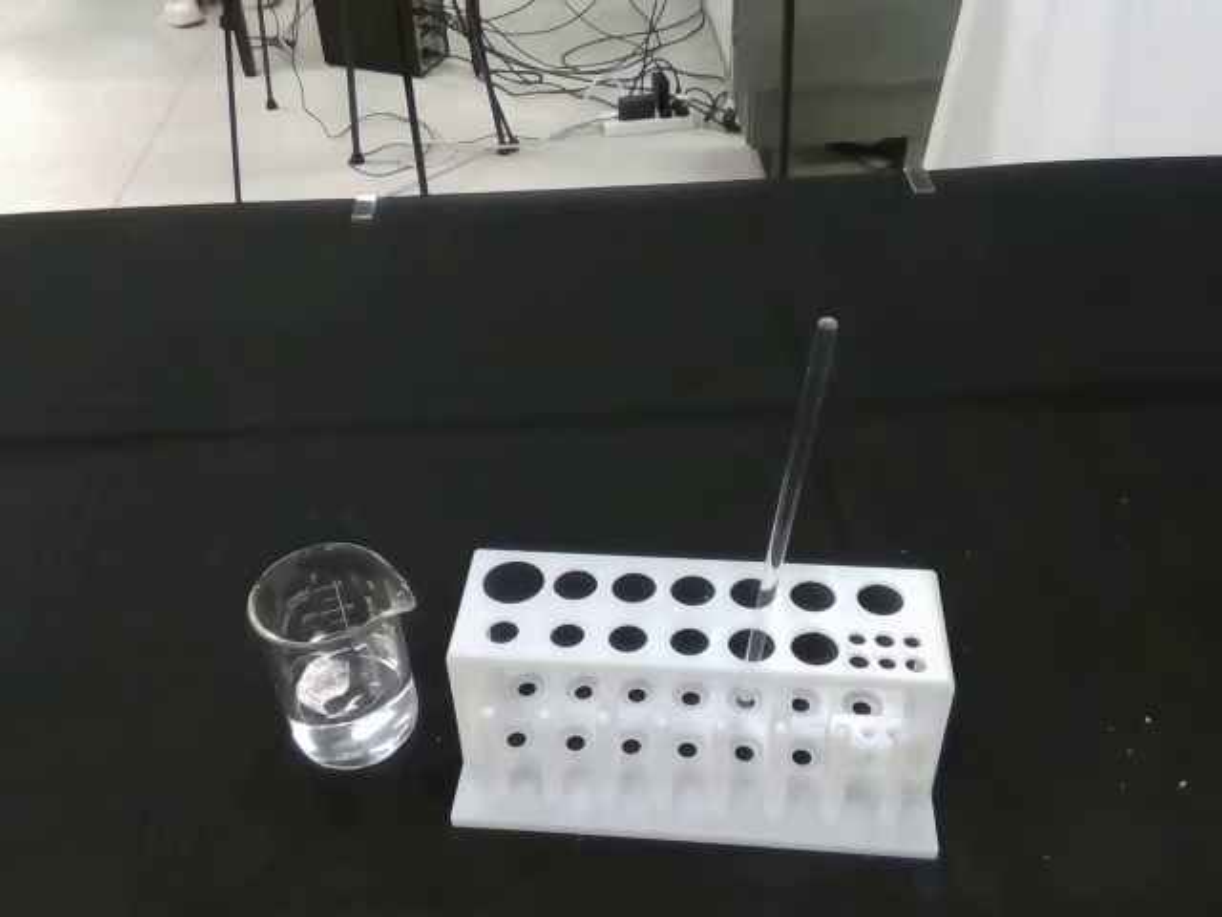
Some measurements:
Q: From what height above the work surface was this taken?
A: About 50.4 centimeters
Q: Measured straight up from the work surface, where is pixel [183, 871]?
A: About 0.0 centimeters
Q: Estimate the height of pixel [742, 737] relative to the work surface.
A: About 1.8 centimeters
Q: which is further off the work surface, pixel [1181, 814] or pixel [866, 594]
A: Pixel [866, 594]
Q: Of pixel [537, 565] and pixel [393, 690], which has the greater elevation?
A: Pixel [537, 565]
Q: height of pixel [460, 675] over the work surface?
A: About 7.8 centimeters
